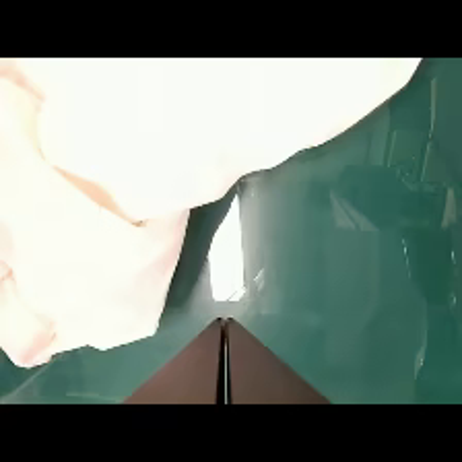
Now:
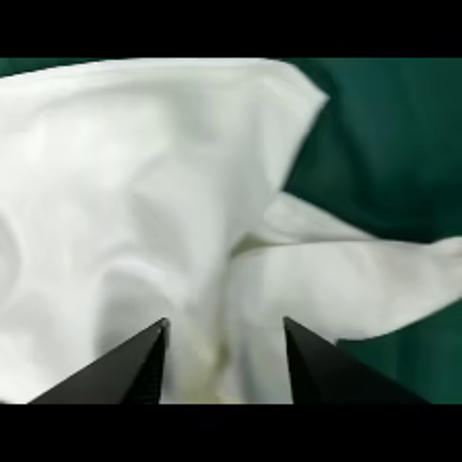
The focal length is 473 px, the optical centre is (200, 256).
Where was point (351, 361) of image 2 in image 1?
on the gripper
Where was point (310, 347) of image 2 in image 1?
on the gripper
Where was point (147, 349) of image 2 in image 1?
on the gripper
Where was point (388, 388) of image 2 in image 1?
on the gripper
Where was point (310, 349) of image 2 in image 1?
on the gripper
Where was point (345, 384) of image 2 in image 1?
on the gripper
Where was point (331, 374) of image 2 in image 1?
on the gripper
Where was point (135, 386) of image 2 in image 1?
on the gripper
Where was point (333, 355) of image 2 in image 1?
on the gripper
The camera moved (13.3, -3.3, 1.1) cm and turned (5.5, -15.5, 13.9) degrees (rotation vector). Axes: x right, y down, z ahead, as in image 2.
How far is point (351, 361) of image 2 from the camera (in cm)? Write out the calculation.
Same point in image 1: it moves with the camera, so can't triangulate
Estimated depth ≈ 12.9 cm
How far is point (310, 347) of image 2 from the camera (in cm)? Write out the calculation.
Same point in image 1: it moves with the camera, so can't triangulate
Estimated depth ≈ 14.0 cm
